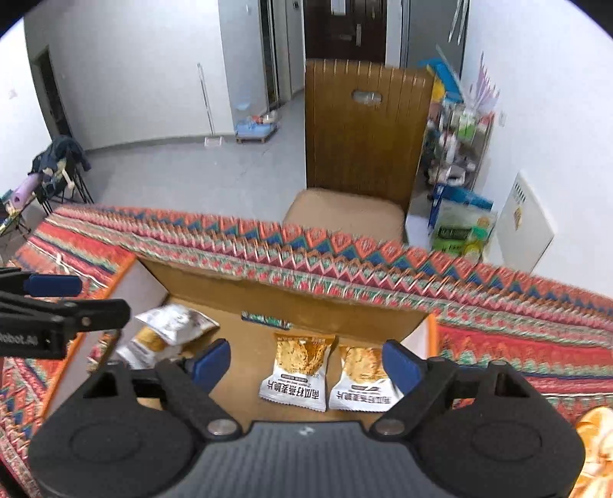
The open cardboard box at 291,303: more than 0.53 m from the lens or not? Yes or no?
No.
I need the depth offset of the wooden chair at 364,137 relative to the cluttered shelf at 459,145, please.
Approx. -0.601 m.
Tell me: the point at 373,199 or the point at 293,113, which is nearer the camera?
The point at 373,199.
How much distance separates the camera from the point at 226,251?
Approx. 0.386 m.
